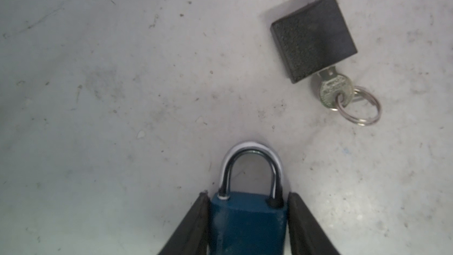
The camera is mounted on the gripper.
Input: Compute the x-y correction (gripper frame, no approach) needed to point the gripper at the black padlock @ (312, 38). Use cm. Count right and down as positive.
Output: (2.9, -7.4)
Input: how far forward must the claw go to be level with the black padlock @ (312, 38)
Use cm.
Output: 2.4
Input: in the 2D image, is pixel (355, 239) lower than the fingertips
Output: yes
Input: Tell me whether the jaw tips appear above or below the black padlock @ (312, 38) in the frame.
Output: below
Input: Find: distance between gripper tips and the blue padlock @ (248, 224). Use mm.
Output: 12
